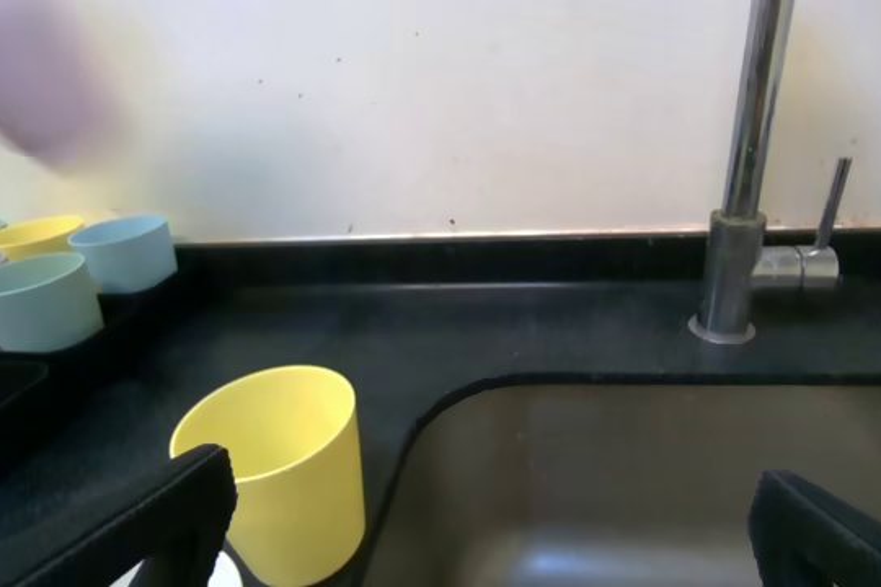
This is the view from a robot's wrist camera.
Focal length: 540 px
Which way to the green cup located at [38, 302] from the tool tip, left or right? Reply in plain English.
From the hand's current position, the green cup located at [38, 302] is to the left.
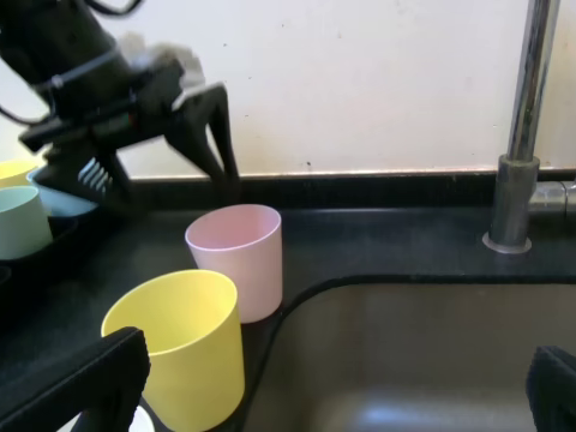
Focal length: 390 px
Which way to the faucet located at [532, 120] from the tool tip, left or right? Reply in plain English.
From the hand's current position, the faucet located at [532, 120] is to the right.
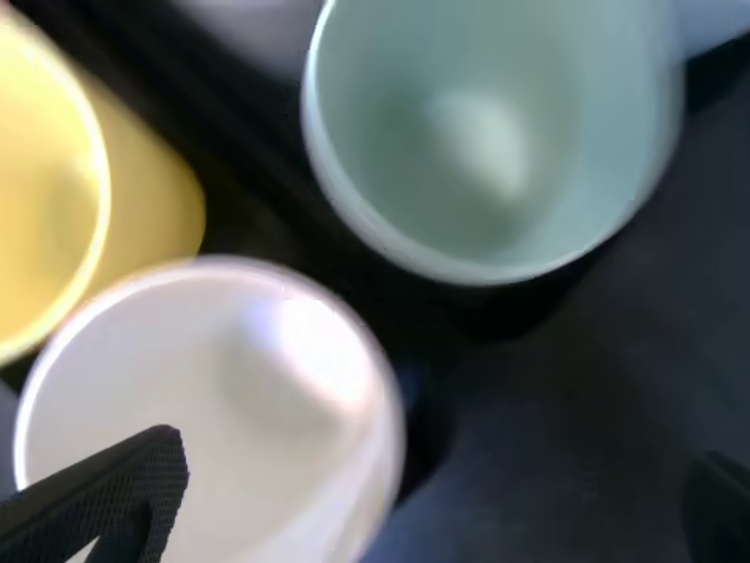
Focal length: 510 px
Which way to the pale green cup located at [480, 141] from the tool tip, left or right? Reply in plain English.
From the hand's current position, the pale green cup located at [480, 141] is to the right.
